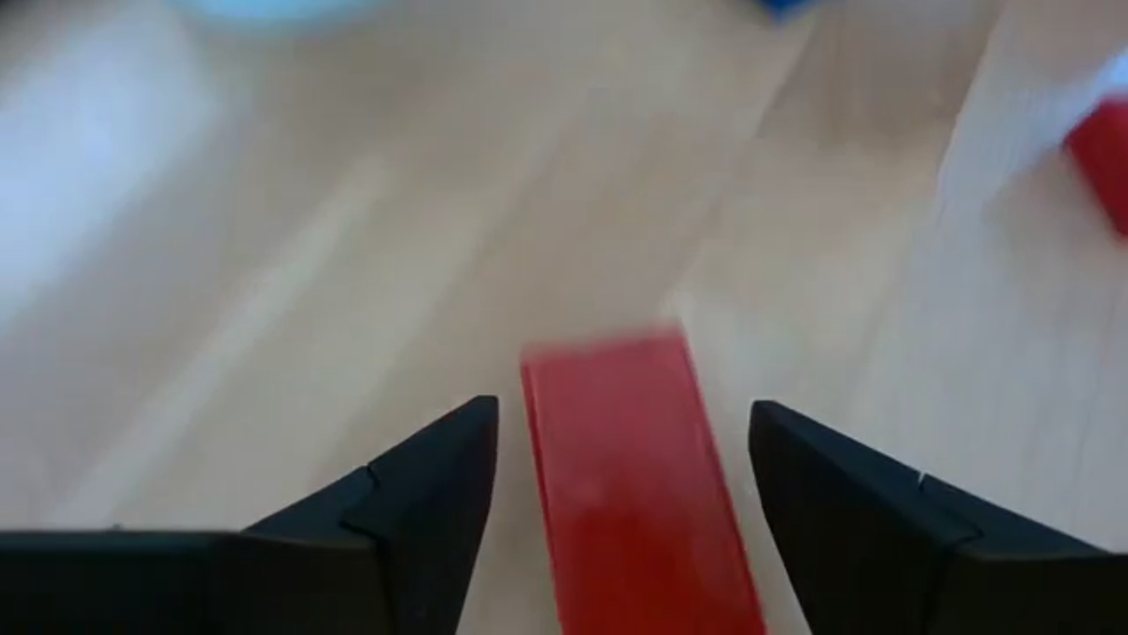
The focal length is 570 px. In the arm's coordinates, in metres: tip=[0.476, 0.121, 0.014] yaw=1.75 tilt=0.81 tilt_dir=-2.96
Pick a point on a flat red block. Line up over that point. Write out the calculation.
Flat red block: pixel (631, 485)
Going straight down, the gripper lands at: (620, 430)
Gap right in the picture ≈ 0.002 m
Gap up in the picture ≈ -0.012 m
Picture right, in the arm's axes = (cos(yaw), sin(yaw)) = (cos(1.75), sin(1.75)) = (-0.178, 0.984)
Picture up, in the arm's axes = (-sin(yaw), cos(yaw)) = (-0.984, -0.178)
Move = gap right · picture right + gap up · picture up = 0.002 · (-0.178, 0.984) + (-0.012) · (-0.984, -0.178) = (0.011, 0.004) m
New position = tip + move = (0.476, 0.121) + (0.011, 0.004) = (0.487, 0.125) m
Distance to move = √(0.011² + 0.004²) = 0.012 m
Lined up before moving (within 0.02 m)? 0.012 < 0.02, so yes
